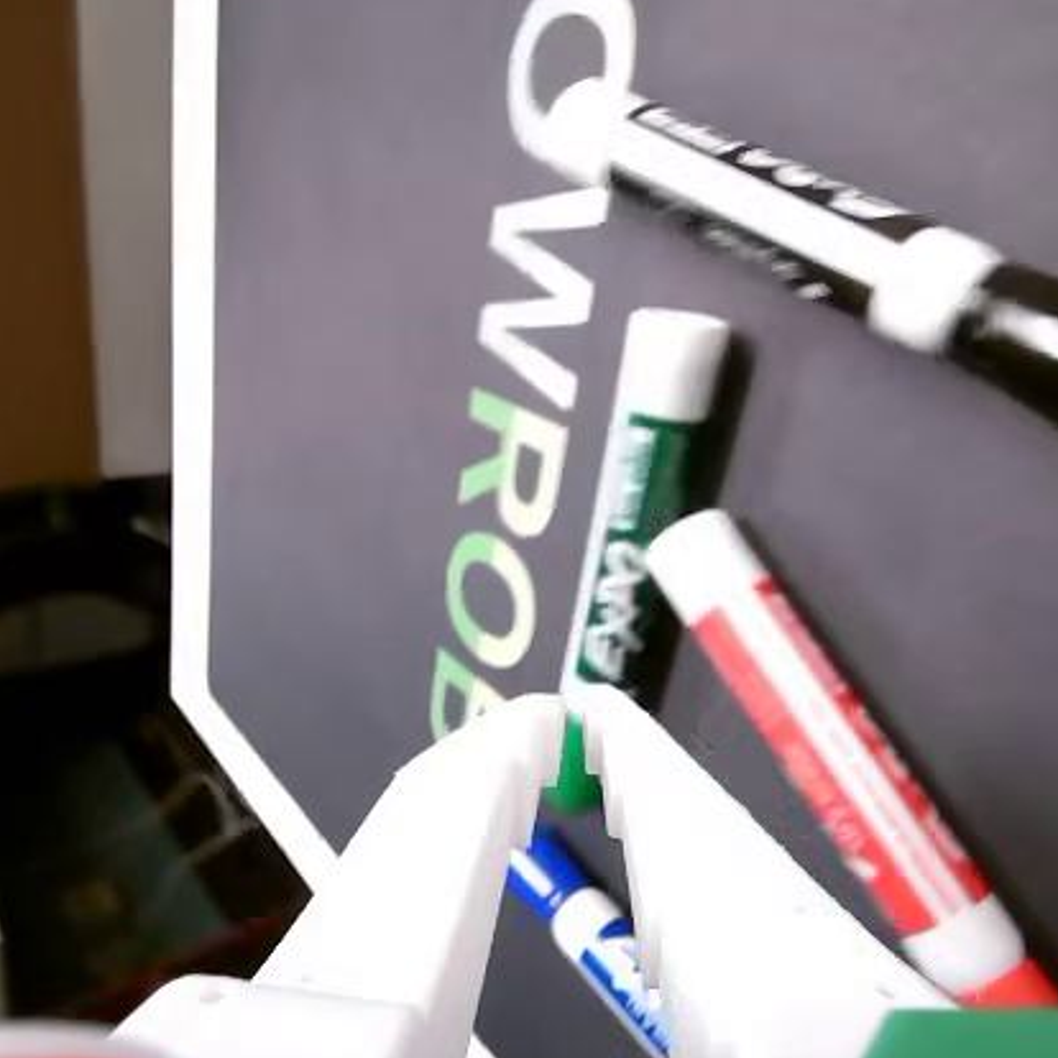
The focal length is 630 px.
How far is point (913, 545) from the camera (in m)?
0.114
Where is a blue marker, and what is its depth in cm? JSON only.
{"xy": [591, 931], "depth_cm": 16.9}
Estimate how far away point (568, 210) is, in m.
0.155
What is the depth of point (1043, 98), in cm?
9.2
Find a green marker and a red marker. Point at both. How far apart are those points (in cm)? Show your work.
Green marker: pixel (670, 346), depth ≈ 12.6 cm
Red marker: pixel (962, 939), depth ≈ 10.5 cm
Gap in the image plane ≈ 11.5 cm
Depth gap = 12.6 − 10.5 = 2.1 cm
Straight-line distance = √(gap in the image plane² + depth gap²) = √(11.5² + 2.1²) = 11.7 cm
